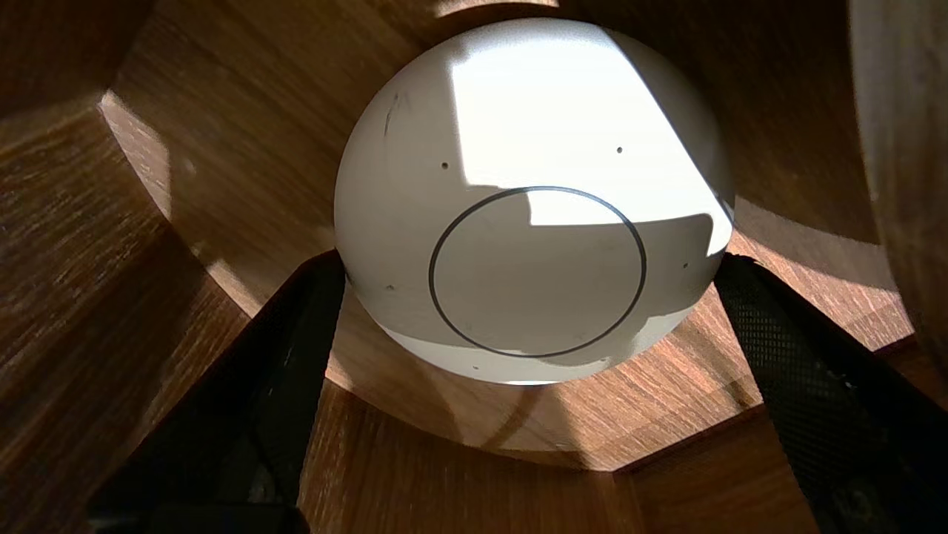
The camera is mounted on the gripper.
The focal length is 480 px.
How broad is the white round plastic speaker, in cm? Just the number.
8.0

